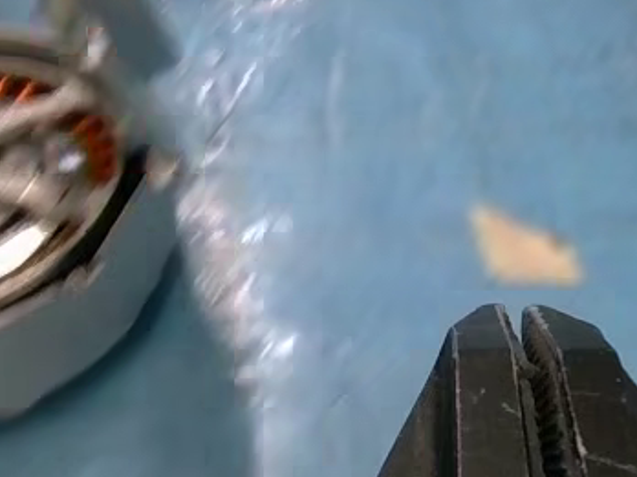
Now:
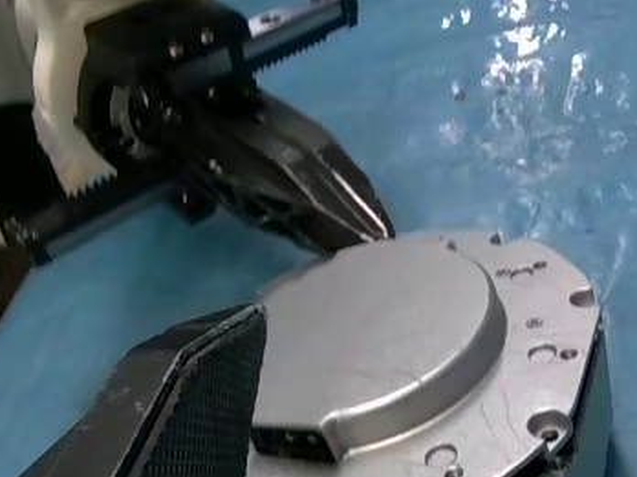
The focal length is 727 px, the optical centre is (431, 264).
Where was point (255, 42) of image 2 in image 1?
out of view
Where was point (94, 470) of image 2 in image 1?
on the gripper
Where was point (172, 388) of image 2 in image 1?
on the gripper
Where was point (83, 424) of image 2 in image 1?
on the gripper
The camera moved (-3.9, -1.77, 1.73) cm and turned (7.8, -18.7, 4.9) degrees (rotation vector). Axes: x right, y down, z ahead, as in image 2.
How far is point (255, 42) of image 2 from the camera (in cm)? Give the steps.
Same point in image 1: out of view, so can't triangulate
Estimated depth ≈ 20.7 cm
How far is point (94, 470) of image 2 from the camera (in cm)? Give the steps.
Same point in image 1: it moves with the camera, so can't triangulate
Estimated depth ≈ 6.3 cm
